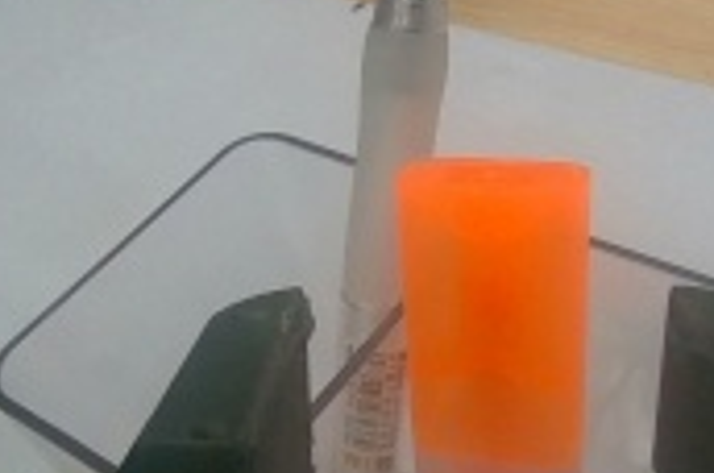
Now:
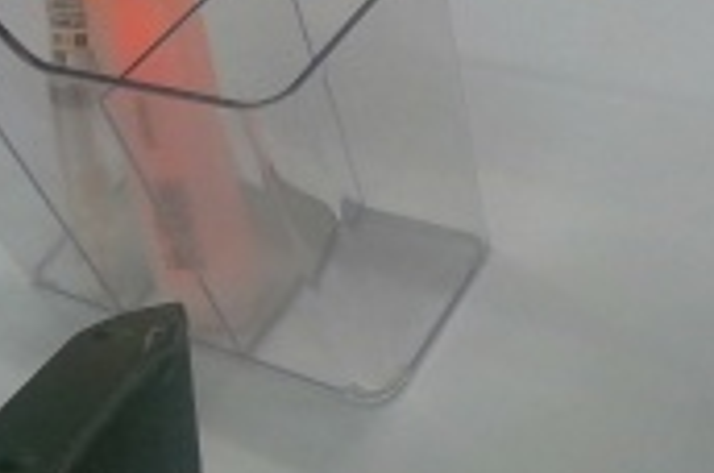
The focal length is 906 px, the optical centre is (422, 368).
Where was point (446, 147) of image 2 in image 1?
out of view
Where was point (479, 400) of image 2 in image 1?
out of view
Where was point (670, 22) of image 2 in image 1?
out of view
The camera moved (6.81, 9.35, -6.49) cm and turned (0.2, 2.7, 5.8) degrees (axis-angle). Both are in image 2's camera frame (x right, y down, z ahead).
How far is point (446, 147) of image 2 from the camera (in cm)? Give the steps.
Same point in image 1: out of view, so can't triangulate
Depth by eye ≈ 20.1 cm
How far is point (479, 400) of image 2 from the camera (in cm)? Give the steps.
Same point in image 1: out of view, so can't triangulate
Depth by eye ≈ 20.9 cm
